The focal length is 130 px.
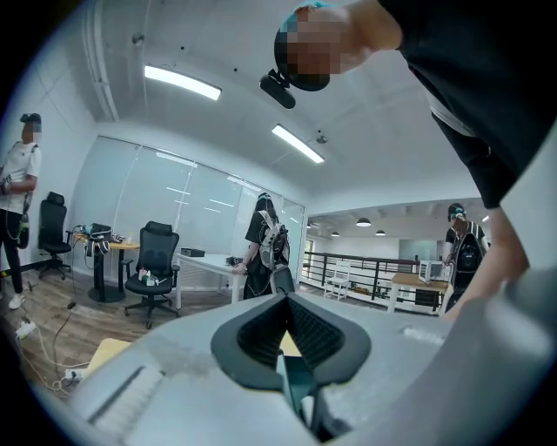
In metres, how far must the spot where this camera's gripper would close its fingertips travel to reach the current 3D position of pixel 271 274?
1.117

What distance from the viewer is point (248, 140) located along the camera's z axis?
2.650 meters

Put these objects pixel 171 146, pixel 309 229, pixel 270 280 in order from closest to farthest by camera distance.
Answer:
pixel 270 280
pixel 171 146
pixel 309 229

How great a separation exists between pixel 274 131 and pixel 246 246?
211.7 centimetres

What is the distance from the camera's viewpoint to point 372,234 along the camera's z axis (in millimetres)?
4063

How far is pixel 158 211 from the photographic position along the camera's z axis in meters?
1.635

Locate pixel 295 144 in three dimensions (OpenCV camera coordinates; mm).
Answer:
(246, -1350, 1972)

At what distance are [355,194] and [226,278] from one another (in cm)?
325.5

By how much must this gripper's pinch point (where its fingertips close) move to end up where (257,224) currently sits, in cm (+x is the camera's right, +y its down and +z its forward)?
(-22.6, -6.3, 109.8)

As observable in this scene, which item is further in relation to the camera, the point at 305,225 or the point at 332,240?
the point at 332,240

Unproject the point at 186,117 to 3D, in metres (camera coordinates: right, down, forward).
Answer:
(-1.841, -2.124, 1.806)

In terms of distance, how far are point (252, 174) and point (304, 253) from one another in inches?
97.24

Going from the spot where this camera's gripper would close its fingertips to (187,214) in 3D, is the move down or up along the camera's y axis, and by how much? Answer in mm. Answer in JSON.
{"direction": "up", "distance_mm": 231}

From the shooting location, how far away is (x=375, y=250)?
4.032 meters

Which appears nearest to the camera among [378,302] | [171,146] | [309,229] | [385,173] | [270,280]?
[270,280]

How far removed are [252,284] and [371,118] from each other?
3.334m

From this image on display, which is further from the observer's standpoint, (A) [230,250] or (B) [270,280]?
(A) [230,250]

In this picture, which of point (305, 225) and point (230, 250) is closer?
point (230, 250)

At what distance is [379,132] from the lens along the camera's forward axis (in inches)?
79.72

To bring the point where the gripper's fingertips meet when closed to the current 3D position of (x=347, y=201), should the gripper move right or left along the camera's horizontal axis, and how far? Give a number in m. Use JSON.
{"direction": "right", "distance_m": 1.566}

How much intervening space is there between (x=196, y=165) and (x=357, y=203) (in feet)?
11.005

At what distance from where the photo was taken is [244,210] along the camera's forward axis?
2602 mm

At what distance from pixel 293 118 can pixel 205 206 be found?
235.8cm

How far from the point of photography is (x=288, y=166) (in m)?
3.354

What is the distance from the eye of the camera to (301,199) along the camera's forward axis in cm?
361.0

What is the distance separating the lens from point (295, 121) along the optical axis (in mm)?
2172

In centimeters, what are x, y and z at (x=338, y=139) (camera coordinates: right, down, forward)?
(132.6, -194.9, 253.9)
